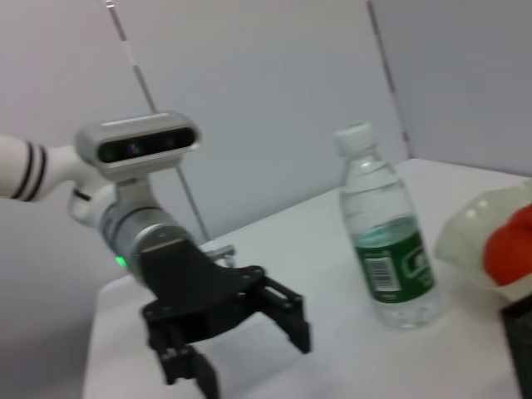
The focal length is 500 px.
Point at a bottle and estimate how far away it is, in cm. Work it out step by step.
Position in the image: (377, 207)
Opposite edges: (353, 124), (411, 327)
Apparent span = √((411 − 353)² + (327 − 124)²) = 211 px
Physical span ≈ 17.9 cm
Distance = focal length × physical span / apparent span = 500 × 17.9 / 211 = 42.4 cm
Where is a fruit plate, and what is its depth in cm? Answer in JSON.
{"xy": [466, 232], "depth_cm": 47.9}
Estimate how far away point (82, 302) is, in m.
0.848
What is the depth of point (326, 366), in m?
0.425
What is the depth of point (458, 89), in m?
0.734
